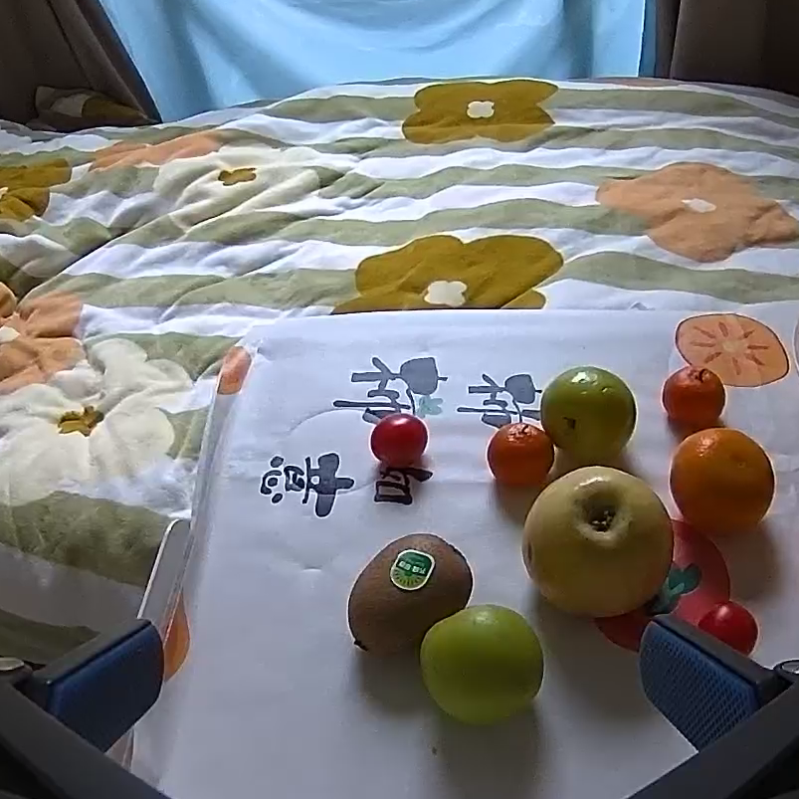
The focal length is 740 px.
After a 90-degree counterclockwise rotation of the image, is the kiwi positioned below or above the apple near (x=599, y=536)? below
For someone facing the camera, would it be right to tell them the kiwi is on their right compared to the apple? yes
